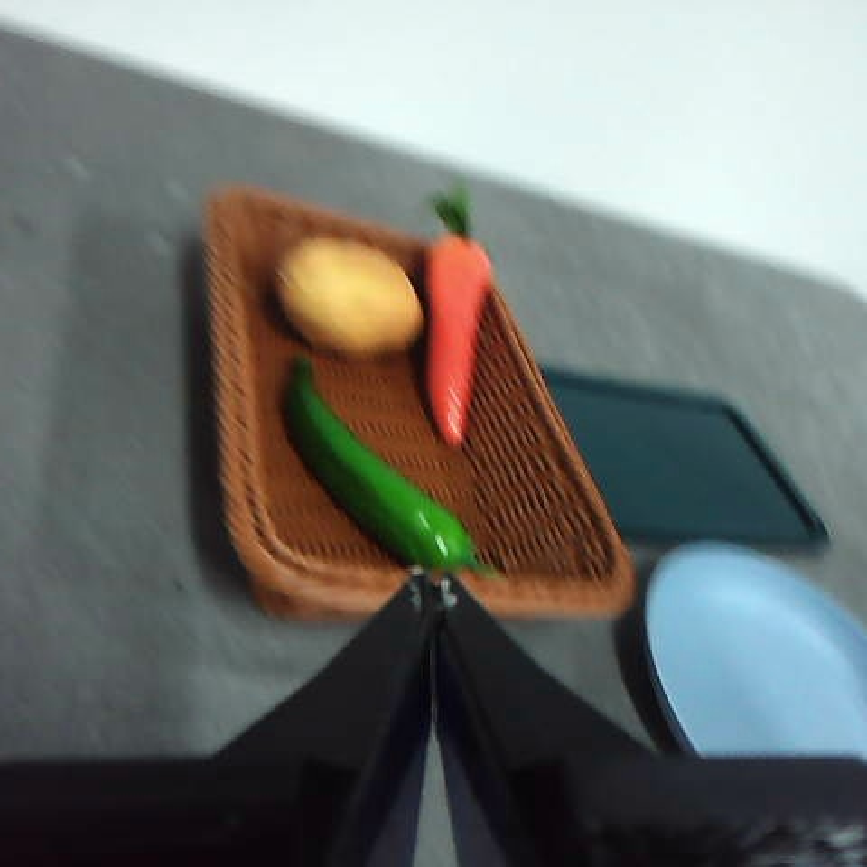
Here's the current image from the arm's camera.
Turning the picture 90 degrees anticlockwise into portrait, which half would hold the brown wicker basket at [251, 521], the top or bottom?
=> bottom
A caption banner slides in from one edge of the photo. From which edge, bottom or top, must it come to cover the green pepper at [369, 484] before the carrot?
=> bottom
